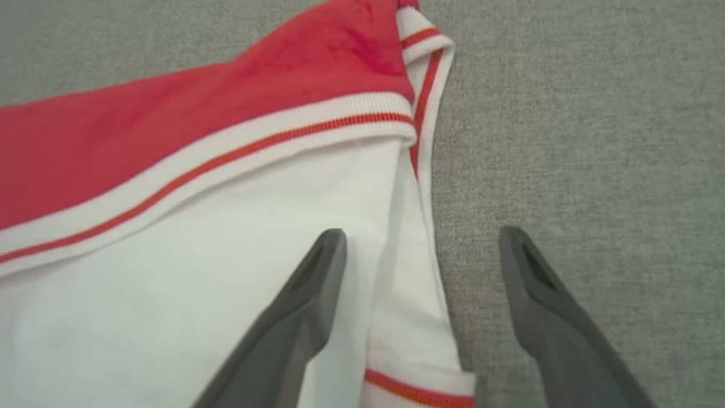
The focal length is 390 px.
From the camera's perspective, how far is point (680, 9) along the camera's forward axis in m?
0.120

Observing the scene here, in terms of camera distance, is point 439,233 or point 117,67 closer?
point 439,233

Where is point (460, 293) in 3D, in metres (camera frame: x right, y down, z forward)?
(0.028, 0.026, 0.110)

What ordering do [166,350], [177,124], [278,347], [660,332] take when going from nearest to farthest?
[278,347] < [660,332] < [166,350] < [177,124]

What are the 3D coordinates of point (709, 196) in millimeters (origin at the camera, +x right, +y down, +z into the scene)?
(99, -2, 99)

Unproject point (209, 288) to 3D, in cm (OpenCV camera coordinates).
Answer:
(-4.8, 2.7, 12.9)

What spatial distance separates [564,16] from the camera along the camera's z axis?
13.0 centimetres

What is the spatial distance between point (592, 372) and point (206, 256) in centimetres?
11.5

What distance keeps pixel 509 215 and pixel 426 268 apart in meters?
0.029

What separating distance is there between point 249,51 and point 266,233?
0.068 meters

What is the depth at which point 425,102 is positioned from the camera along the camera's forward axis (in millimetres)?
130

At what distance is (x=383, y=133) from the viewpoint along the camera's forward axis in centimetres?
12.2

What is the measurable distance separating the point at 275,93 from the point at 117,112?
0.240ft

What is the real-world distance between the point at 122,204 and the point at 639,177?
170 mm

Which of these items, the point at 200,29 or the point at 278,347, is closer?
the point at 278,347

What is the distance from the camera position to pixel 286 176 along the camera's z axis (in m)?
0.132

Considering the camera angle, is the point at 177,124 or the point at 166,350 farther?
the point at 177,124

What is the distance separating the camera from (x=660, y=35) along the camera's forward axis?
118 mm

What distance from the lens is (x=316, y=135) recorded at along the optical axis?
0.413ft

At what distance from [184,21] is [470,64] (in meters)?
0.127

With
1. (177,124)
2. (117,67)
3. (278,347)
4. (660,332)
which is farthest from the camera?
(117,67)

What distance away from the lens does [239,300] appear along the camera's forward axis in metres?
0.124

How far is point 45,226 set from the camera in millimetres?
153
